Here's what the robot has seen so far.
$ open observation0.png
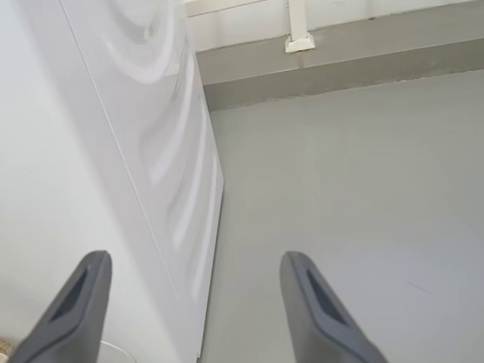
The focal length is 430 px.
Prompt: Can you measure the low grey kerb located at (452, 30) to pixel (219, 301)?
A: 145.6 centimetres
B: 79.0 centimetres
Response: B

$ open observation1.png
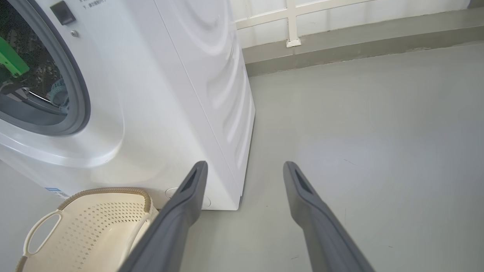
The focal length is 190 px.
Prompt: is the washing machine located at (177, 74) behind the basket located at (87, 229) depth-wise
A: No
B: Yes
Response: A

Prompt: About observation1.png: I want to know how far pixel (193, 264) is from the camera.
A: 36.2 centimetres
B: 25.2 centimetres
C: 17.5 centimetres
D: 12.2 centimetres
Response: A

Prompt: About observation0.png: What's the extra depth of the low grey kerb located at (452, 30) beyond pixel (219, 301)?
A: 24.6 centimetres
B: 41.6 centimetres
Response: B

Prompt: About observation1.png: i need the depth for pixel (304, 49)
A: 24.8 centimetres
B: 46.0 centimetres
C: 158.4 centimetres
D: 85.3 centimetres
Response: D

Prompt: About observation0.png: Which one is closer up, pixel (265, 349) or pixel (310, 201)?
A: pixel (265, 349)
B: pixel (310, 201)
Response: A

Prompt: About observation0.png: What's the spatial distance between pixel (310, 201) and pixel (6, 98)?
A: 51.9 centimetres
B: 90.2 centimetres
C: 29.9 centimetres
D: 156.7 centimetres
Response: A

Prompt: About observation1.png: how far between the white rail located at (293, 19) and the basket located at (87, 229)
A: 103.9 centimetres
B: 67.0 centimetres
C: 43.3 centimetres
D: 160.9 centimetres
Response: A

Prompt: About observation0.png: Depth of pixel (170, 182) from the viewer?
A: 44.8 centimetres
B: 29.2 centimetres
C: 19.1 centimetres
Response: A

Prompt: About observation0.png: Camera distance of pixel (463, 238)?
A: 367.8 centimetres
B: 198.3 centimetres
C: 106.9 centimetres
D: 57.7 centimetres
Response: D

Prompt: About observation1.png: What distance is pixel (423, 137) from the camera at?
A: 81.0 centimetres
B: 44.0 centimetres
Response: B

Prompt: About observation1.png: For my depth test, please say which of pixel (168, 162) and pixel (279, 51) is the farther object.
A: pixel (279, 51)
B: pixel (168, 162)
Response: A

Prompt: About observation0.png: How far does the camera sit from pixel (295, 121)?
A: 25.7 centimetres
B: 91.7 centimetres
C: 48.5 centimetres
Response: B

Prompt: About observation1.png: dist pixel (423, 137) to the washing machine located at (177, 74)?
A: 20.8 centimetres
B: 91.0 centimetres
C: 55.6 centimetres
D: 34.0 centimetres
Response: C

